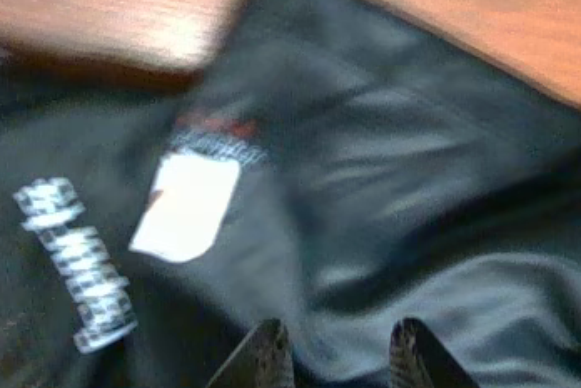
### Before I do anything, I need to know how wide the white label @ [194, 184] is. Answer in inches. A rough figure will do. Tell me briefly.
To grasp the white label @ [194, 184], the gripper must open about 1 in.

### I want to know how far the white label @ [194, 184] is from the camera. Answer in inches. A rough figure will do. Tell me briefly.
The z-distance from the camera to the white label @ [194, 184] is 7 in.

